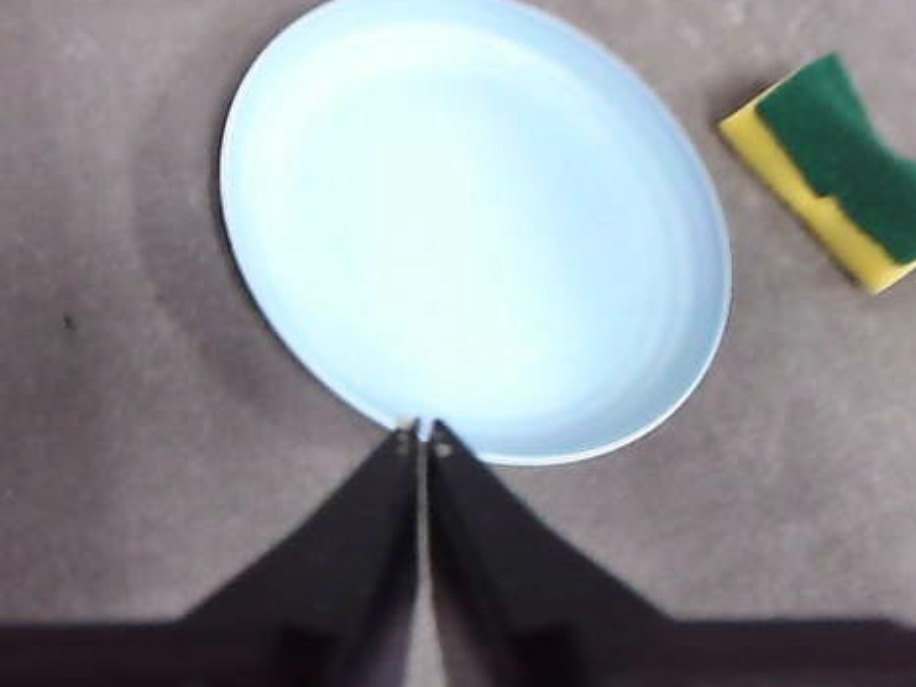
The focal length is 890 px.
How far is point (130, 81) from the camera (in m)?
0.332
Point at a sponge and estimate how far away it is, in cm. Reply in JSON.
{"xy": [875, 205], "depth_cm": 40.5}
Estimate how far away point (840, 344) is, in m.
0.391
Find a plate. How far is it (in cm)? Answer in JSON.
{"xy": [475, 224], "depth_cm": 34.8}
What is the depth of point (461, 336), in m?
0.325
